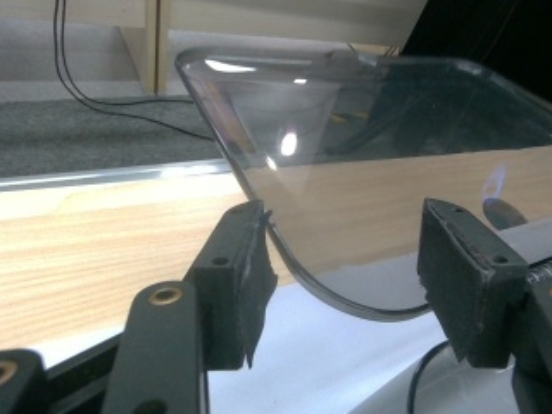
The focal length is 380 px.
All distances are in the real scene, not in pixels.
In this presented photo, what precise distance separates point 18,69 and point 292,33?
0.908 m

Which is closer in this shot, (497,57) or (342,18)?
(497,57)

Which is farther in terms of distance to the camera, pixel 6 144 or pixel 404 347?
pixel 6 144

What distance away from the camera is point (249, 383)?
15.8 cm

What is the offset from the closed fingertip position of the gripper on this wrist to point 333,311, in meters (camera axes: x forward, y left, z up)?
(0.078, -0.010, -0.046)

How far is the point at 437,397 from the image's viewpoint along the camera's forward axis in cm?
17.4

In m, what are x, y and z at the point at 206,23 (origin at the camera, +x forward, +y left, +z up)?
(1.228, 0.223, 0.593)

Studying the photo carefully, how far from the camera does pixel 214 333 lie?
75mm

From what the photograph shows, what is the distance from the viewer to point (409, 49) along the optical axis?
116.8 centimetres

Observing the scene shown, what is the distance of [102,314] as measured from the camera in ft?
0.574

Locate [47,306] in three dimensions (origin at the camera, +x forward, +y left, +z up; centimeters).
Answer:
(17.4, 10.1, -4.4)

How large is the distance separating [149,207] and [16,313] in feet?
0.264

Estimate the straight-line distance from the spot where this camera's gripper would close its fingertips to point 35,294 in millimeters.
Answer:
145

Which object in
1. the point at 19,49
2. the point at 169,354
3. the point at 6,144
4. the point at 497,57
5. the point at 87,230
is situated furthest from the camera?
the point at 19,49

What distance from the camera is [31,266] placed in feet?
0.612

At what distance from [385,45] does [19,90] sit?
133.0 cm

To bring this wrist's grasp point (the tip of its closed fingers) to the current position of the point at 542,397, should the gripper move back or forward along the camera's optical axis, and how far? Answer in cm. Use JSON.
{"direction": "back", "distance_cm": 5.2}

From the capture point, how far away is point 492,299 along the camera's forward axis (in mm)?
70

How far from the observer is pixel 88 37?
4.744 ft

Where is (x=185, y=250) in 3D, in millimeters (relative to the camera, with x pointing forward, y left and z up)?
(207, 48, -24)

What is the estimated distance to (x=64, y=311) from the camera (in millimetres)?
173

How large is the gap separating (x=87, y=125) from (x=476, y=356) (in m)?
1.297

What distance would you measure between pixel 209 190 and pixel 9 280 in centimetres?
11.1

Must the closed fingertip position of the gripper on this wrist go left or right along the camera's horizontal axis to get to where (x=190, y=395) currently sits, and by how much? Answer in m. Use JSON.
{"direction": "left", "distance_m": 0.030}

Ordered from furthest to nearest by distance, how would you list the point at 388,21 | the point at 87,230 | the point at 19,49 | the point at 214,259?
the point at 388,21 → the point at 19,49 → the point at 87,230 → the point at 214,259

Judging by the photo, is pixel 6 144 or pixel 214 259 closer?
pixel 214 259

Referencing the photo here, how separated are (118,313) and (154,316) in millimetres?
128
